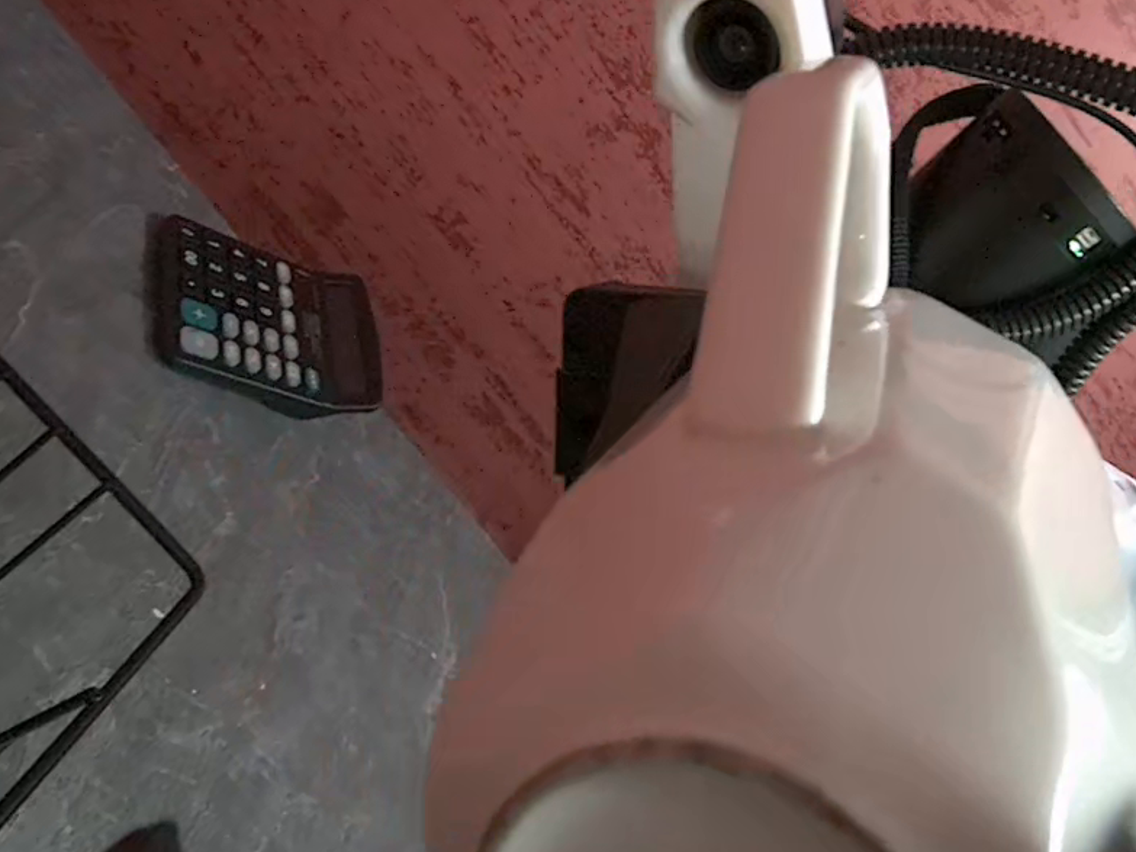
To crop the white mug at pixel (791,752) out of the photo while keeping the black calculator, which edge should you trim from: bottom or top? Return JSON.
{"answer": "bottom"}
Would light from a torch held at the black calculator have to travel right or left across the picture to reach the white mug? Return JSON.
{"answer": "right"}
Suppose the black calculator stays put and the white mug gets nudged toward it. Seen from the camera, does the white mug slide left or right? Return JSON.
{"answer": "left"}
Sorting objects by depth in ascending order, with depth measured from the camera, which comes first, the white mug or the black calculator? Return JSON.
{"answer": "the white mug"}
